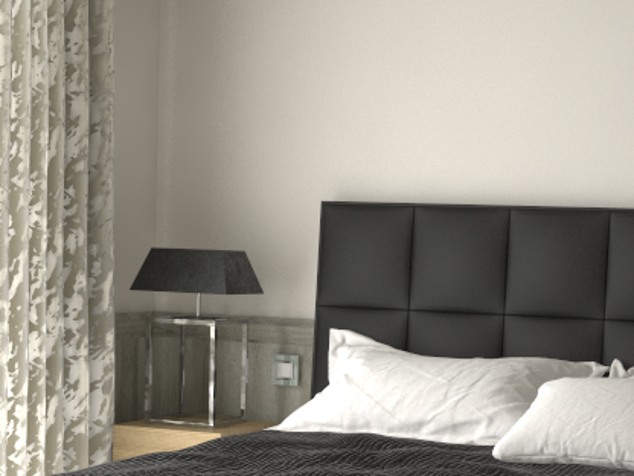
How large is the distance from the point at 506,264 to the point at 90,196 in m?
1.61

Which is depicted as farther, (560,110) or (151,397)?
(151,397)

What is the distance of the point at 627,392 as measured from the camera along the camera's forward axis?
4.10 m

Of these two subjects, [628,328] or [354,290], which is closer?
[628,328]

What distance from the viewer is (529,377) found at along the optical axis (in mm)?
4684

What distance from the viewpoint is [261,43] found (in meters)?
5.73

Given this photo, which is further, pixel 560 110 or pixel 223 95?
pixel 223 95

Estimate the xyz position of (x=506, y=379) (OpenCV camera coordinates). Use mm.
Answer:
(664, 495, 4646)

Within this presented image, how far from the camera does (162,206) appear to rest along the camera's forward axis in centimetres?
592

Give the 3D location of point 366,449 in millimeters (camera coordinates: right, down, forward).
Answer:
(160, 693, 4369)

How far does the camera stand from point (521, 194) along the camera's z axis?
5.20m

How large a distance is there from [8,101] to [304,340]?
1515 millimetres

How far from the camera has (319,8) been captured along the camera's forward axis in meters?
5.61

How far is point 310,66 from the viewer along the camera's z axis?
5.62m

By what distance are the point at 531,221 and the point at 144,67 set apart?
5.98 ft

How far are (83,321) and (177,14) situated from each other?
1460 mm

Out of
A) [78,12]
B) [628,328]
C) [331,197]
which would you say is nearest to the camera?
[628,328]

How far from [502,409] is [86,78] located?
2.01 metres

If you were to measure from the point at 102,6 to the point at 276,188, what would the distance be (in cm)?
98

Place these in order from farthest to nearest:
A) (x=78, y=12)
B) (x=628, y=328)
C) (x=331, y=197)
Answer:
1. (x=331, y=197)
2. (x=78, y=12)
3. (x=628, y=328)

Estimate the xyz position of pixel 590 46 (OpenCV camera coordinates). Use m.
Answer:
(1.05, -0.74, 5.10)

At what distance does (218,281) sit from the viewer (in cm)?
525

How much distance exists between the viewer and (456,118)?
17.5 feet
